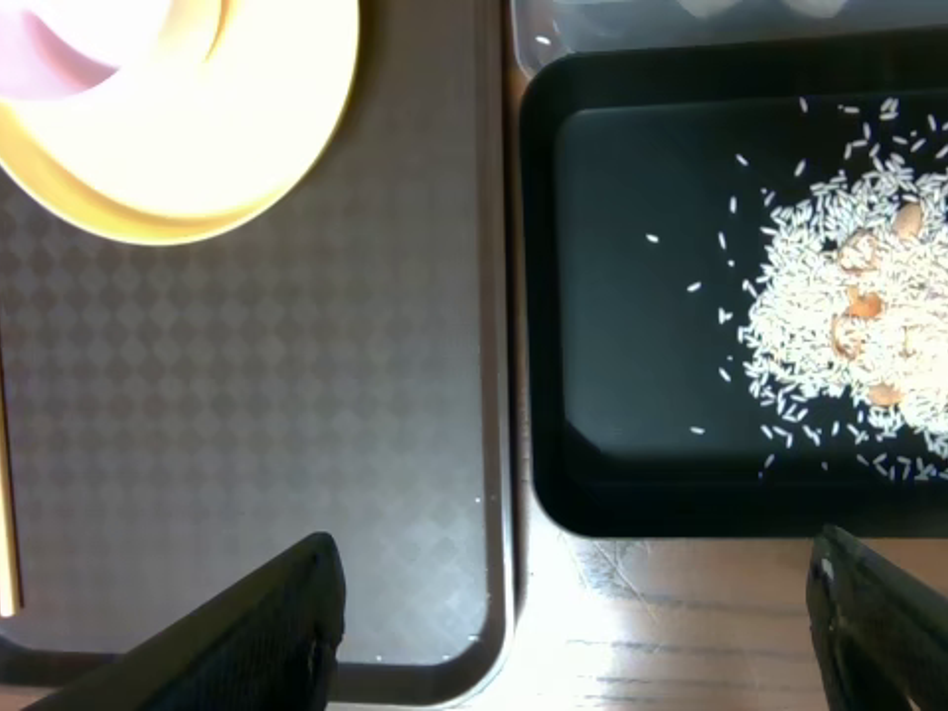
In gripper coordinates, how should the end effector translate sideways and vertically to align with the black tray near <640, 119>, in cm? Move 3cm right and 5cm up.
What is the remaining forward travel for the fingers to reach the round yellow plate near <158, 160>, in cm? Roughly 23cm ahead of the tips.
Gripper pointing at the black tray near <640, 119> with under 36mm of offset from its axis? no
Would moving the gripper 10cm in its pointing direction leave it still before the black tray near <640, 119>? yes
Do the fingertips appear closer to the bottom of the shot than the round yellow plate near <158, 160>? Yes.
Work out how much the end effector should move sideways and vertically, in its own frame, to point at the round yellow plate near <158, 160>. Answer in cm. Move 19cm left and 3cm up.
